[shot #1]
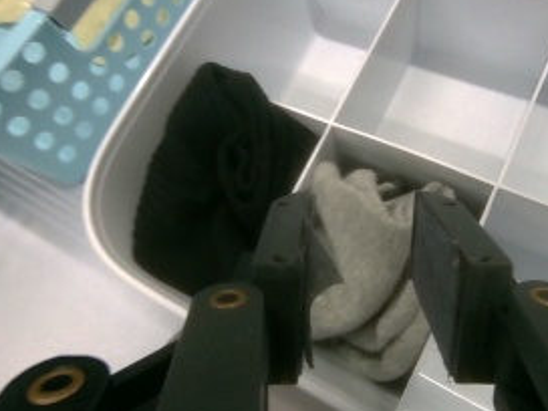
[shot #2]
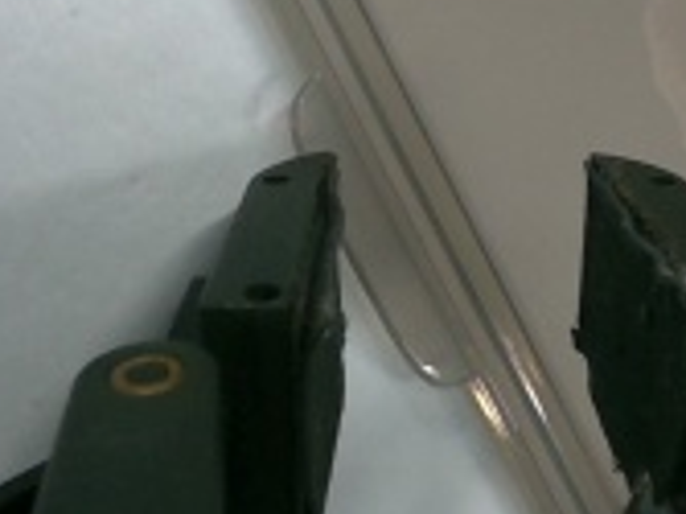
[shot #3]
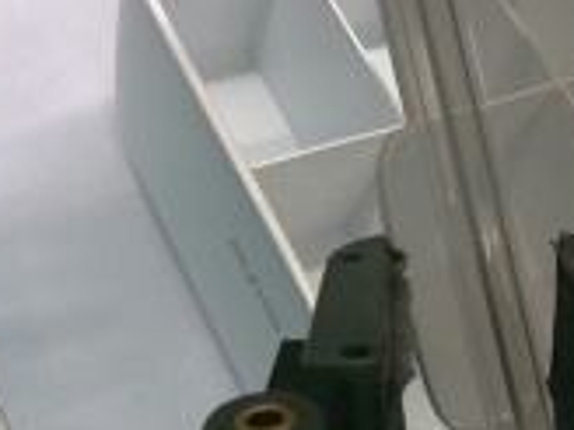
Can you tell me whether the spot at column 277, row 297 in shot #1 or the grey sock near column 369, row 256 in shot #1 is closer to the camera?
the spot at column 277, row 297 in shot #1
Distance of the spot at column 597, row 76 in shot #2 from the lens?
5.8 inches
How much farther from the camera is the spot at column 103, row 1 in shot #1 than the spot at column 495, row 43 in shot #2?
3.8 inches
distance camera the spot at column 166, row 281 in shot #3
9.0 inches
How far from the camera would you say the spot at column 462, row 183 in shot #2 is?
4.5 inches
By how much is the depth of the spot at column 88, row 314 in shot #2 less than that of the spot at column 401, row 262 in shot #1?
1.3 inches
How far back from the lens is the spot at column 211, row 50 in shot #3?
10.0 inches
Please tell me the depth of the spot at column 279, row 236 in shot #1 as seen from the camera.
3.2 inches
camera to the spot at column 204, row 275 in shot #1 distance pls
6.0 inches
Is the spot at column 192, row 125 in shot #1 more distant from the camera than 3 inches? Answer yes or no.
yes
